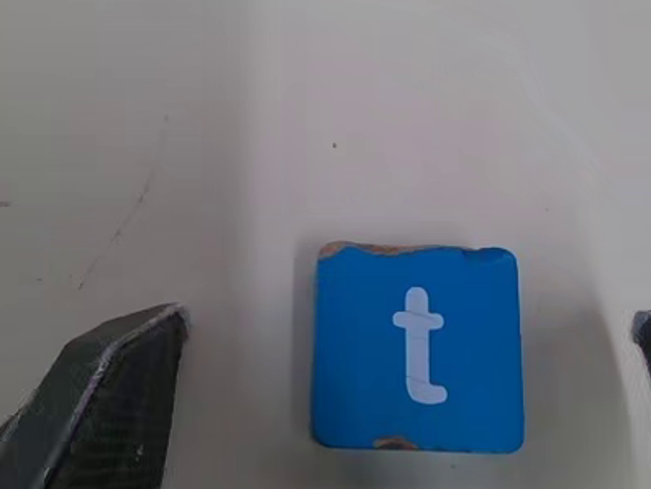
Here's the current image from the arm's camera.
Of point x=263, y=324 and point x=48, y=488, is the latter farther from the camera?
A: Yes B: No
B
Of point x=569, y=178 and point x=40, y=397, is the latter farther from the camera?
A: No B: Yes
A
Of point x=517, y=315 and point x=245, y=46, is the latter farther from the camera?
A: No B: Yes
B
At what distance from the camera does point x=51, y=87 appear?
A: 177 millimeters B: 115 millimeters C: 49 millimeters D: 75 millimeters
B
